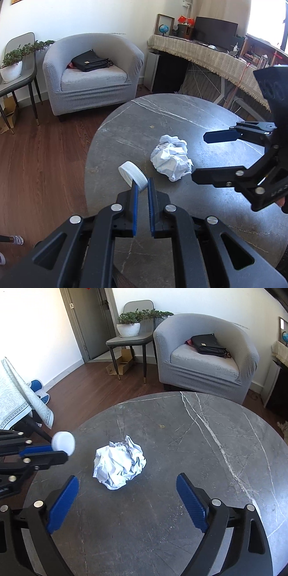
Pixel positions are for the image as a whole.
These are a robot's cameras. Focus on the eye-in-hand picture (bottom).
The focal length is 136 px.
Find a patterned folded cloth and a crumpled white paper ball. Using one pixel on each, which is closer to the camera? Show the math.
Patterned folded cloth: at (16, 392), depth ≈ 39.8 cm
Crumpled white paper ball: at (119, 463), depth ≈ 13.5 cm
Depths: 13.5 < 39.8
Closer: crumpled white paper ball
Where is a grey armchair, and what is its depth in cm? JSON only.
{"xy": [205, 359], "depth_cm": 65.9}
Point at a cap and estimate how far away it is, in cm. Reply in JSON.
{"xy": [64, 442], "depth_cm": 14.6}
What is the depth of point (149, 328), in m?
0.99
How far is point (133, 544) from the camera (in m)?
0.11
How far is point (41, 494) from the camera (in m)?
0.15
